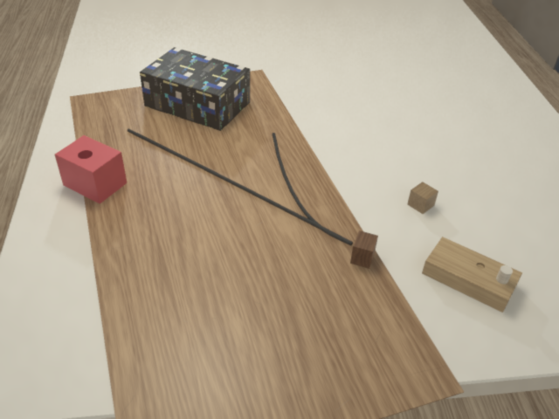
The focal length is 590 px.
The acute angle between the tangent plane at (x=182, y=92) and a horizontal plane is 90°.
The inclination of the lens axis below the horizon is 42°.
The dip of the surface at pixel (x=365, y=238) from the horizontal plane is 0°.
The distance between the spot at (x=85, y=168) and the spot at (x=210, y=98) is 8in.
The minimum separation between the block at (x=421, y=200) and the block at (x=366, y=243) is 4in.
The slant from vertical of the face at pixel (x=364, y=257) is 0°.
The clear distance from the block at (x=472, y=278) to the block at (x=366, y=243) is 2in.
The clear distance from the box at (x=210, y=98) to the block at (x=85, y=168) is 6in.
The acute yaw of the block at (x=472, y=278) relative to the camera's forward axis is 57°.
